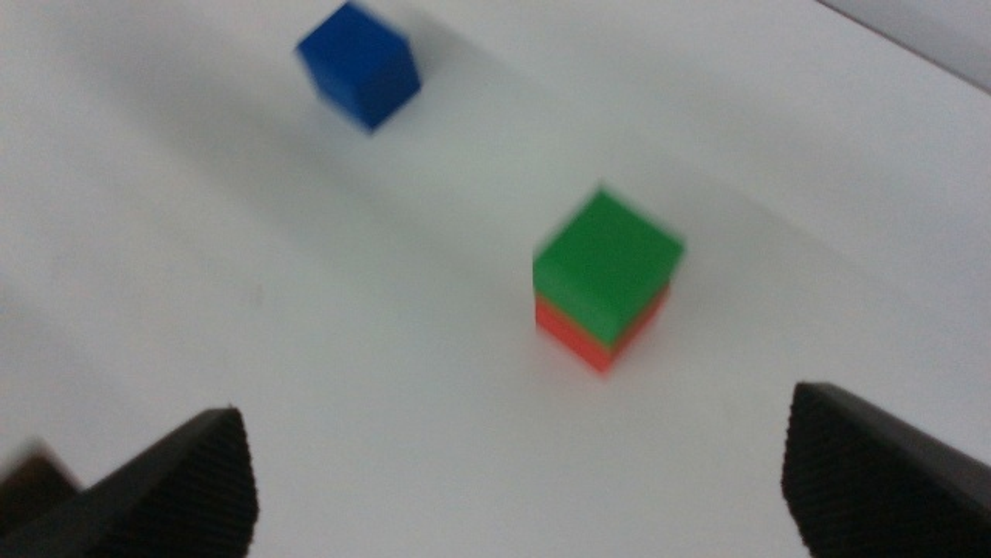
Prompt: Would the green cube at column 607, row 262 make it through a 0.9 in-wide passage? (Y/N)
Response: N

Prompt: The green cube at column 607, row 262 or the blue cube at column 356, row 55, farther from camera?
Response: blue cube

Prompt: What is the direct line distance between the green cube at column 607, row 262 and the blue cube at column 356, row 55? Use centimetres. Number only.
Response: 22.3

